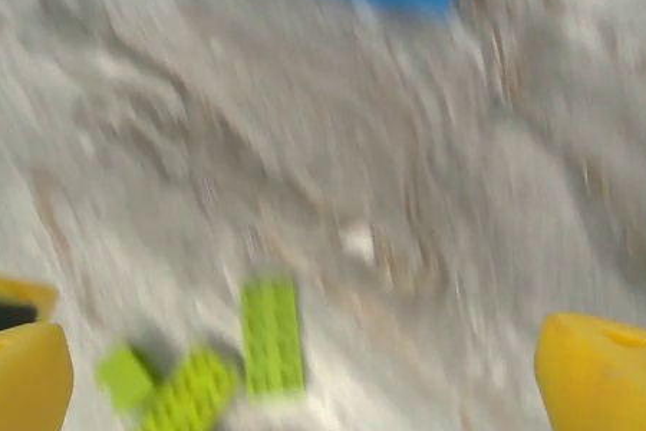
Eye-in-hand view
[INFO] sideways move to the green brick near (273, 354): left: 13 mm
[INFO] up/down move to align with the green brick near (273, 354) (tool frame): down: 171 mm
